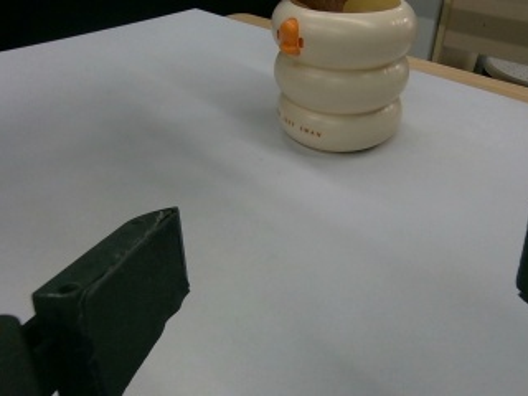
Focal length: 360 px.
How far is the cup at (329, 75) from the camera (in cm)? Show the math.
Real size ≈ 9.7 cm
Edges: (274, 75), (408, 75)
Apparent size = 408 − 274 = 134 px
Depth = focal length × real size / apparent size = 360 × 9.7 / 134 = 26.1 cm
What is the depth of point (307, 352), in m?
0.161
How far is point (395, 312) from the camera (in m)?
0.177
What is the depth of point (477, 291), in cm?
18.8
